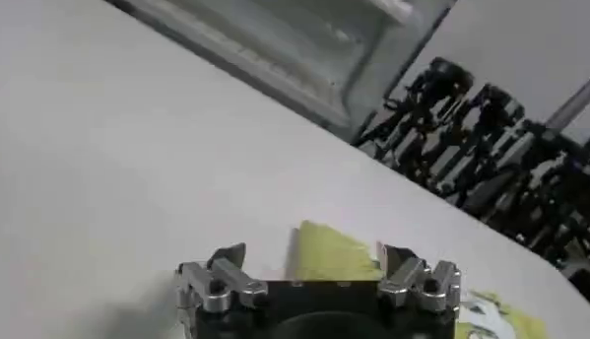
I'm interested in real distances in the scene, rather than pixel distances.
Please determine how far apart pixel (x=212, y=133) and pixel (x=365, y=223) are. Approximately 214 millimetres.
Pixel (x=98, y=69) is how far from the camera? Approximately 354 millimetres.
Let me know the depth of pixel (x=101, y=115). Approximately 291 millimetres.
Which is further off, pixel (x=508, y=72) or pixel (x=365, y=223)? Pixel (x=508, y=72).
How far is pixel (x=101, y=115) located from pixel (x=508, y=72)? Approximately 1831 millimetres.
I'd like the distance from the camera to pixel (x=206, y=19). Approximately 1165 millimetres.
Determine the distance from pixel (x=206, y=19) to pixel (x=98, y=69). Approximately 924 millimetres.
